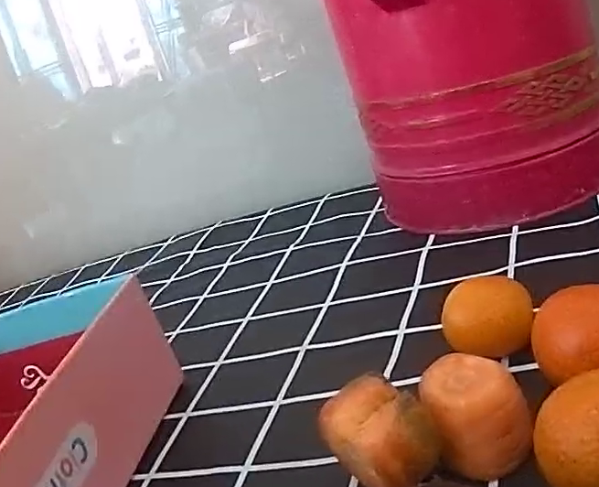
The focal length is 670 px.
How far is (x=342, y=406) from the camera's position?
0.19 metres

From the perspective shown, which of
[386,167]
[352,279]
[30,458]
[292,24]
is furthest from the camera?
[292,24]

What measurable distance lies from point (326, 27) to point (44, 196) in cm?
30.3

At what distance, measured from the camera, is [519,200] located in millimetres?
330

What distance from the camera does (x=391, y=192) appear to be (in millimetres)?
377

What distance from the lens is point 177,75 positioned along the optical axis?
0.52m

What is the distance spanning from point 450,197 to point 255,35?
0.738ft

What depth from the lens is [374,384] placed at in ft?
0.63

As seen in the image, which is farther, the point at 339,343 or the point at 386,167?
the point at 386,167

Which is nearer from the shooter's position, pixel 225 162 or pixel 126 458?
pixel 126 458

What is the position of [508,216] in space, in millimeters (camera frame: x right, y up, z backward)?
(104, 15, -333)

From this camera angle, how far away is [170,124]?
0.54 metres

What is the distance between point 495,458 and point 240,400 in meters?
0.13

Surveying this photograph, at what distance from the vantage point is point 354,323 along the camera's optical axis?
30.1cm

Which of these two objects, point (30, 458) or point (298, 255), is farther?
point (298, 255)

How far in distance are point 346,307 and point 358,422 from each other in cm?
13.5

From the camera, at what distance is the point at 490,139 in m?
0.32

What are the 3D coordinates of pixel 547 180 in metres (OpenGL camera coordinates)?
(0.122, 0.034, -0.326)

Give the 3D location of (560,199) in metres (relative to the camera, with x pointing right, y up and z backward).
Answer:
(0.130, 0.025, -0.329)

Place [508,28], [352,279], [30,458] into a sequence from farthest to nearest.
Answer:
[352,279], [508,28], [30,458]

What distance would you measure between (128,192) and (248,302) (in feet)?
0.83

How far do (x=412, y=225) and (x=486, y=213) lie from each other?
47 millimetres

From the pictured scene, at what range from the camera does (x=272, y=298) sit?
35.9cm
